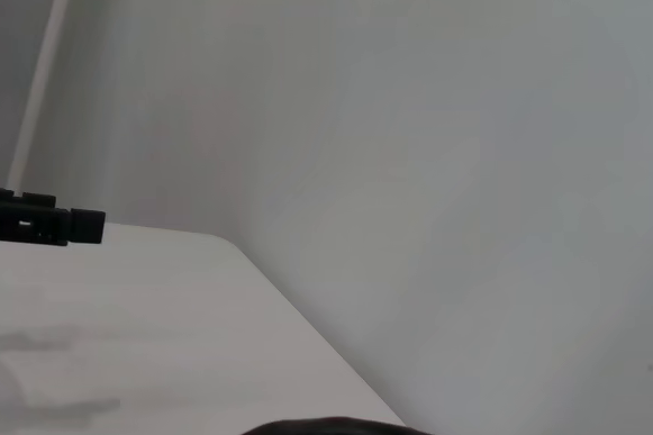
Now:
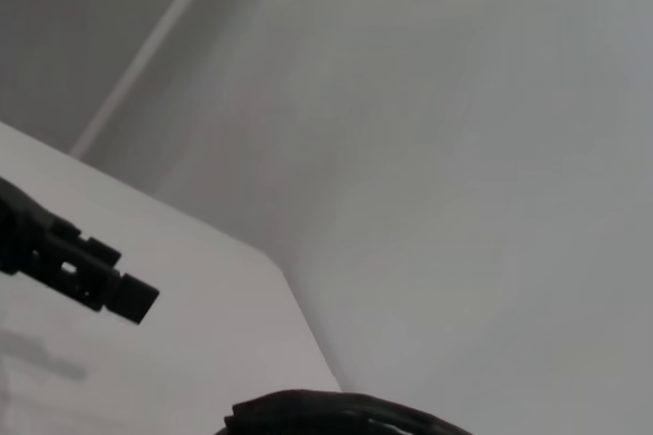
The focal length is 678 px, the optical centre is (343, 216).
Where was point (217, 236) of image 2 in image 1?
[157, 232]
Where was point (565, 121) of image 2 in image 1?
[441, 14]
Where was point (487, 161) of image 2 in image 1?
[383, 76]
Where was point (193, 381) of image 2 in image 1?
[170, 375]
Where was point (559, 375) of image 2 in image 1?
[502, 252]
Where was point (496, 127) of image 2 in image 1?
[381, 40]
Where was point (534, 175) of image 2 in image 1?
[428, 75]
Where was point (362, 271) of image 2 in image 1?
[305, 218]
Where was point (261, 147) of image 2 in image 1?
[176, 132]
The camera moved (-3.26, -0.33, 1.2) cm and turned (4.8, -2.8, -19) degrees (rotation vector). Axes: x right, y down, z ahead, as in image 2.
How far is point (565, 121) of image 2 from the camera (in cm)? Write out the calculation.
Same point in image 1: (441, 14)
Lens distortion: small
Without the rotation = (441, 14) rotated by (-4.8, 2.8, 19) degrees = (523, 119)
Shift in x = 523 - 565 = -42 px
Pixels from centre = 523 - 343 = 180 px
Depth = (focal length * move right - pixels from centre * move ahead) / shift = (678 * (-3.26) - 180 * 1.2) / (-42) = (-2210.28 - 216) / (-42) = -2426.28 / (-42) = 57.8 cm
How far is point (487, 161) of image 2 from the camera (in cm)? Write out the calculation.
Same point in image 1: (383, 76)
Lens distortion: small
Without the rotation = (383, 76) rotated by (-4.8, 2.8, 19) degrees = (449, 159)
Shift in x = 449 - 487 = -38 px
Pixels from centre = 449 - 343 = 106 px
Depth = (focal length * move right - pixels from centre * move ahead) / shift = (678 * (-3.26) - 106 * 1.2) / (-38) = (-2210.28 - 127.2) / (-38) = -2337.48 / (-38) = 61.5 cm
